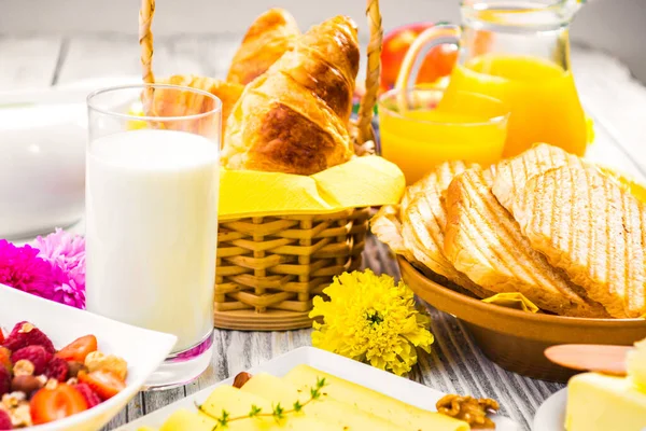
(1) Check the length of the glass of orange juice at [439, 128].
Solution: approx. 3.2 inches
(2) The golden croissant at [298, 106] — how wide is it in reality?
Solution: approx. 2.6 inches
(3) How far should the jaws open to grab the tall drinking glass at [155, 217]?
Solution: approx. 2.6 inches
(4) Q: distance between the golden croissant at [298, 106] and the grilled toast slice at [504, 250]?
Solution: approx. 5.8 inches
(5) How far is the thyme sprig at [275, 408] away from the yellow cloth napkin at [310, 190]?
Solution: approx. 6.3 inches
